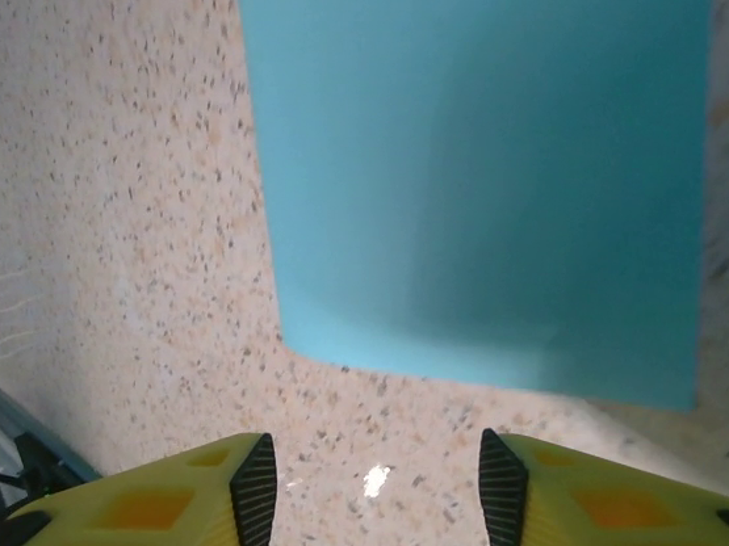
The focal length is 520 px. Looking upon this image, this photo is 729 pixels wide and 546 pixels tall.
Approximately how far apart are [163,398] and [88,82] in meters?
0.134

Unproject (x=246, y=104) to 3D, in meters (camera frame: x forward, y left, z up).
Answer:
(0.138, 0.032, 0.045)

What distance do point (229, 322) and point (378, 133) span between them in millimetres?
93

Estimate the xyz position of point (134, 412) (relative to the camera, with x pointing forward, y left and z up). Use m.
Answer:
(0.261, 0.116, -0.071)

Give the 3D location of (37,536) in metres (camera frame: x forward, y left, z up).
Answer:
(0.060, 0.038, -0.030)

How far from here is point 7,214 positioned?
300mm

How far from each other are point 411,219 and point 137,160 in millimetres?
119

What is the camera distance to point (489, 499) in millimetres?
88

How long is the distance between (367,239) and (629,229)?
5.9 centimetres

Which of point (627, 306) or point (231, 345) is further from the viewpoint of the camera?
point (231, 345)

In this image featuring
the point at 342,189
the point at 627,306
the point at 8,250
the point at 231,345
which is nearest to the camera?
the point at 627,306

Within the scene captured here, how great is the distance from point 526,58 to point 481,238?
0.113 ft

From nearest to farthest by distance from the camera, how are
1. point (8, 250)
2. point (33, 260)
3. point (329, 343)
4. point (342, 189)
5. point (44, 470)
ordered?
1. point (342, 189)
2. point (329, 343)
3. point (33, 260)
4. point (8, 250)
5. point (44, 470)

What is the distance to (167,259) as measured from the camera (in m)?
0.191

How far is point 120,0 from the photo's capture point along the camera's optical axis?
16.1 cm

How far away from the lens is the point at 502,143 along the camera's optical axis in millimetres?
95

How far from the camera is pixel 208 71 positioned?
0.144m

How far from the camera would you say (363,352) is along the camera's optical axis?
137 millimetres

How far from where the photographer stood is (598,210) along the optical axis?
0.088 metres

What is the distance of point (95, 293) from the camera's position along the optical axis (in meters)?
0.247

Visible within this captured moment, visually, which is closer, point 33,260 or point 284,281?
point 284,281

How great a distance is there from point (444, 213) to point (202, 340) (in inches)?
4.71

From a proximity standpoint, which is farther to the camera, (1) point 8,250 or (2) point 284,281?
(1) point 8,250
